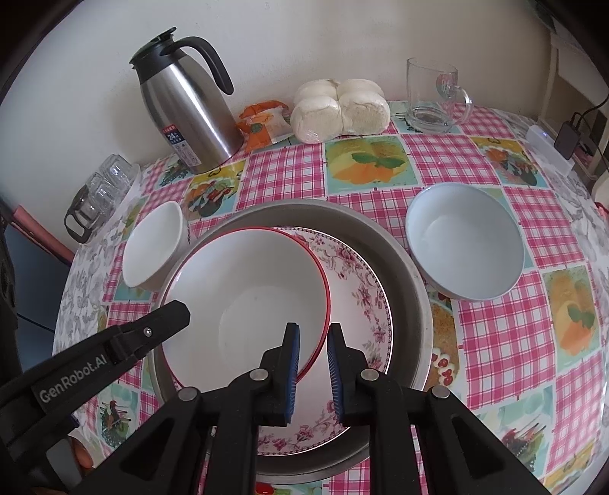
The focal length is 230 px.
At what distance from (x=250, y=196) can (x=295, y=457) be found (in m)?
0.299

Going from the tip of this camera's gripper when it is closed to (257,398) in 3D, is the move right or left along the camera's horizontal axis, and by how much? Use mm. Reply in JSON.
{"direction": "left", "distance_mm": 19}

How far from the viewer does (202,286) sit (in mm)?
164

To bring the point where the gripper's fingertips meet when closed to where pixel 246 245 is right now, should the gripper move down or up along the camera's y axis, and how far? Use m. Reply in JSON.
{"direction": "up", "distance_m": 0.053}

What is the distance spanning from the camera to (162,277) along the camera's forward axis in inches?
8.73

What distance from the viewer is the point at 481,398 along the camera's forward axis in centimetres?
14.0

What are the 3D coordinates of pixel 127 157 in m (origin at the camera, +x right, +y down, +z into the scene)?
(-0.530, -0.324, 0.473)

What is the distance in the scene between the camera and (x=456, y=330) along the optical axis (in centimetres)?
17.5

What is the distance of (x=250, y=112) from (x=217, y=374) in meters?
0.425

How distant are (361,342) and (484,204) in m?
0.171

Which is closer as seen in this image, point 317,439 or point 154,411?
point 317,439

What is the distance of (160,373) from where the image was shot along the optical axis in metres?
0.155

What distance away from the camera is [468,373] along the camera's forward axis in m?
0.154

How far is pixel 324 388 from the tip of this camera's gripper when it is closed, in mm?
54

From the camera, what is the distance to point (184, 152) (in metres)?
0.327

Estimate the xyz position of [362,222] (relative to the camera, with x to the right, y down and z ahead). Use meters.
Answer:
(0.043, -0.037, 0.185)

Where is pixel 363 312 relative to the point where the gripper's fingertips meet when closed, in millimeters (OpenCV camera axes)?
(39, -4, 38)

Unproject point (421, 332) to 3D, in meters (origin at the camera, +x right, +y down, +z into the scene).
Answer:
(0.072, 0.041, 0.133)

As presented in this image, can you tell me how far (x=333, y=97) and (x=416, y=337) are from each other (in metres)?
0.338

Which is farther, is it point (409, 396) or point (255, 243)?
point (255, 243)

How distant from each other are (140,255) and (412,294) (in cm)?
32.5

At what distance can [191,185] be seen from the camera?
36.2 centimetres

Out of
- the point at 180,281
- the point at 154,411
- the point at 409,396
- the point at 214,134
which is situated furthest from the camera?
the point at 214,134

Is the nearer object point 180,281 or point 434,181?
point 180,281

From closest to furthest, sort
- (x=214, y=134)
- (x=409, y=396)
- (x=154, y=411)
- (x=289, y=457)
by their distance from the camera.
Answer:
(x=409, y=396) < (x=289, y=457) < (x=154, y=411) < (x=214, y=134)

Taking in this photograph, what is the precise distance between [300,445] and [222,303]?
0.399ft

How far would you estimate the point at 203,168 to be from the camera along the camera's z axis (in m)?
0.364
